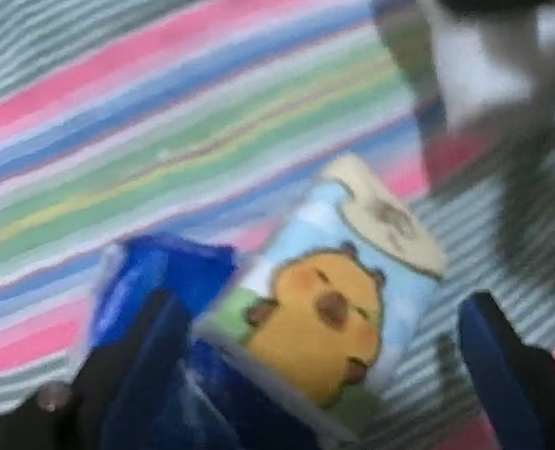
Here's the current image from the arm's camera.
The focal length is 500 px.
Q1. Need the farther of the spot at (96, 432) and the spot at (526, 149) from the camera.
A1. The spot at (526, 149)

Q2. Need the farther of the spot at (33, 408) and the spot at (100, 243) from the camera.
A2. The spot at (100, 243)

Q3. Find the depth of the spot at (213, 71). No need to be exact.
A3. 0.16 m

